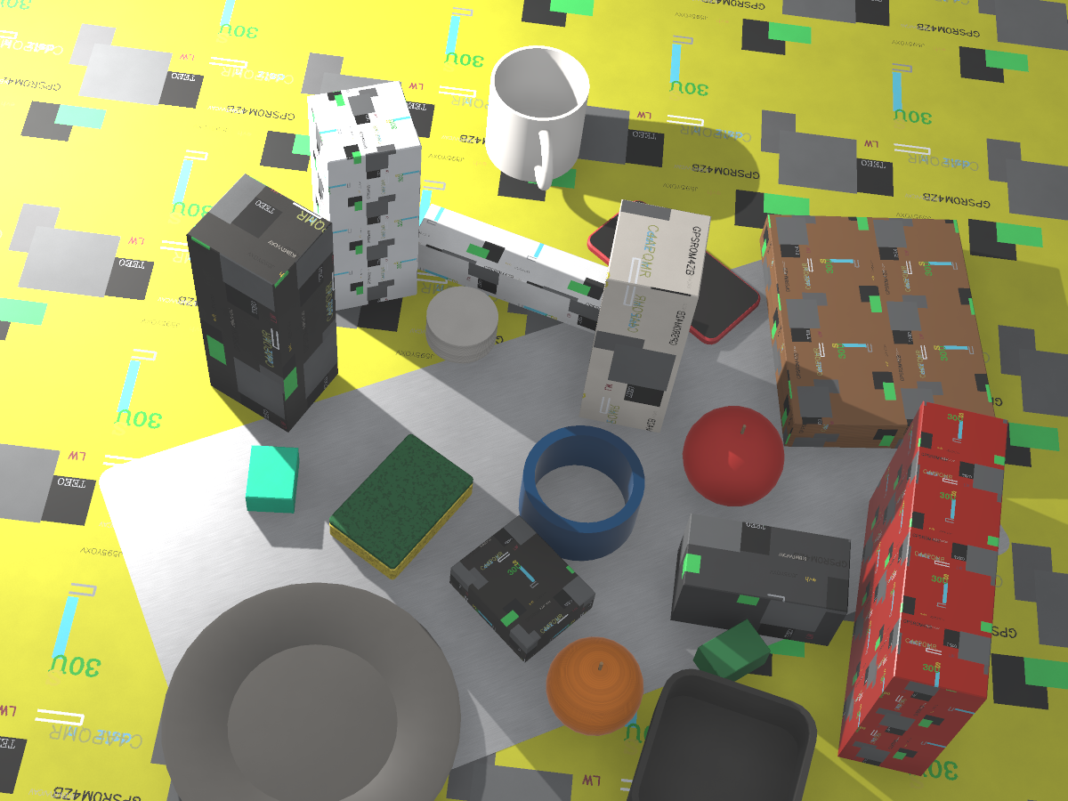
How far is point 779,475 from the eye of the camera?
1.291 metres

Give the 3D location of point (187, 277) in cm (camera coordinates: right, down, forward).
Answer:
(-29.1, -10.3, 139.6)

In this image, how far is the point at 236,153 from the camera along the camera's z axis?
4.816 ft

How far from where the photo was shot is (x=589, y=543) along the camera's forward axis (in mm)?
1262

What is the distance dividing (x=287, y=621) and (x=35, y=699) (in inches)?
7.36

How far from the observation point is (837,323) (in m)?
1.377

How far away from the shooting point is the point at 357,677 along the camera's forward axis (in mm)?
1219

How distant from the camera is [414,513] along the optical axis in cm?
126.9

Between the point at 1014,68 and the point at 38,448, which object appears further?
the point at 1014,68

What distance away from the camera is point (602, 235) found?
1443mm

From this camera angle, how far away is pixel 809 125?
1538mm

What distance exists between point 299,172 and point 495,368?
0.262m

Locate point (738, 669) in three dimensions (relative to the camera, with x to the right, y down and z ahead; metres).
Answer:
(0.150, 0.198, 1.223)

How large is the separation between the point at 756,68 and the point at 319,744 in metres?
0.767

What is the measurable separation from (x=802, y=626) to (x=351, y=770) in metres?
0.348

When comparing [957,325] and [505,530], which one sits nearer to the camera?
[505,530]

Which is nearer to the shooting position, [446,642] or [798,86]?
[446,642]
